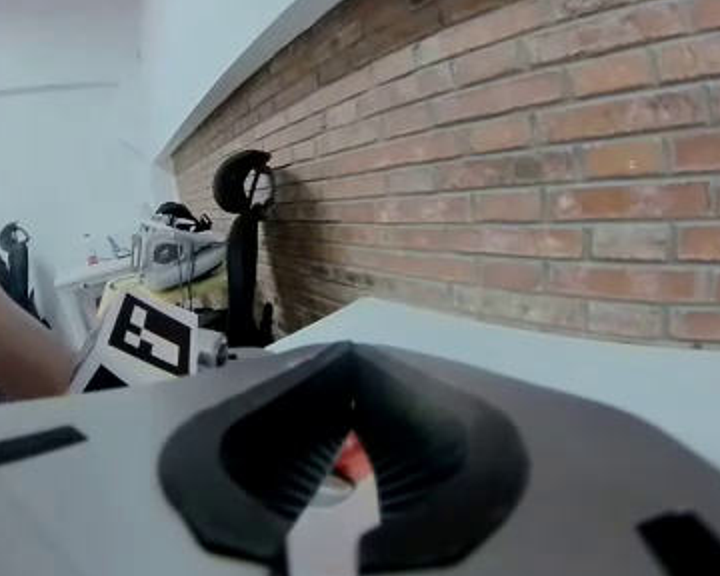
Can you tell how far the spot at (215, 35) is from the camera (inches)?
Approximately 26.4 in.
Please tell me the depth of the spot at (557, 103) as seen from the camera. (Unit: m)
About 0.319 m.
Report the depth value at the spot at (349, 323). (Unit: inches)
Somewhere near 26.2 in.
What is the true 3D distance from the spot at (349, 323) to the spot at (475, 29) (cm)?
60.8 cm
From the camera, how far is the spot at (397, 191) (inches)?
The spot at (397, 191) sits about 23.1 in away.
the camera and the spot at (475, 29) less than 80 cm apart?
Yes.
